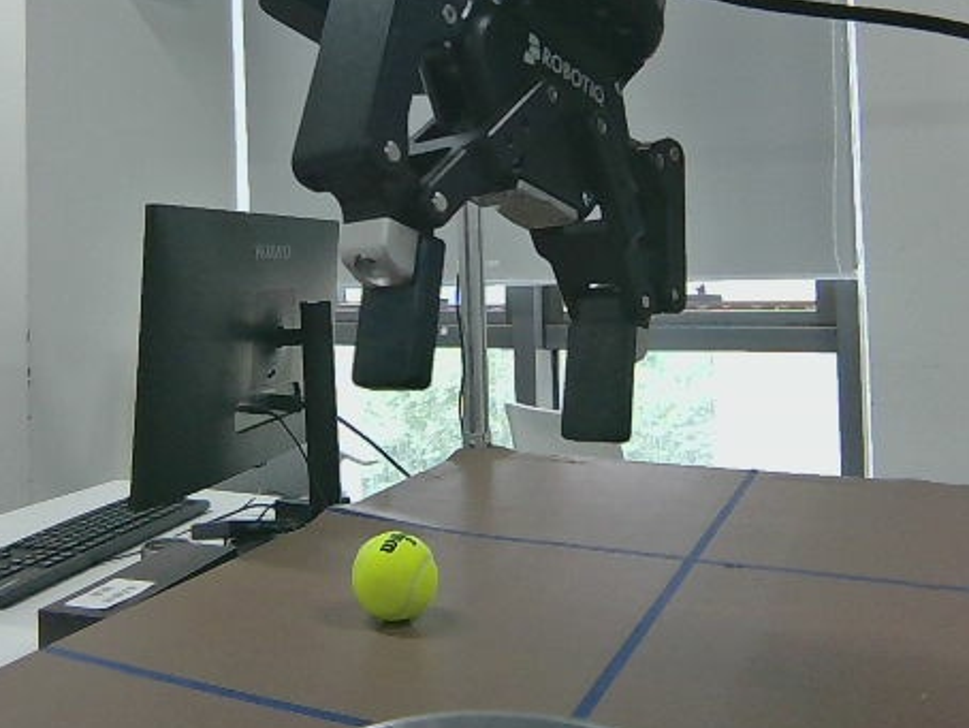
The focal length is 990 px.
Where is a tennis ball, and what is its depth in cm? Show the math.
Position in the image: (395, 566)
Edges: (394, 532), (394, 622)
Size in pixels = 622 - 532 = 90 px
Physical size: about 6.6 cm
Depth = focal length * physical size / size in pixels = 990 * 6.6 / 90 = 72.6 cm
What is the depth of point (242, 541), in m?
1.206
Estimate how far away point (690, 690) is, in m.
0.646
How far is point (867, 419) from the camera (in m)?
2.379
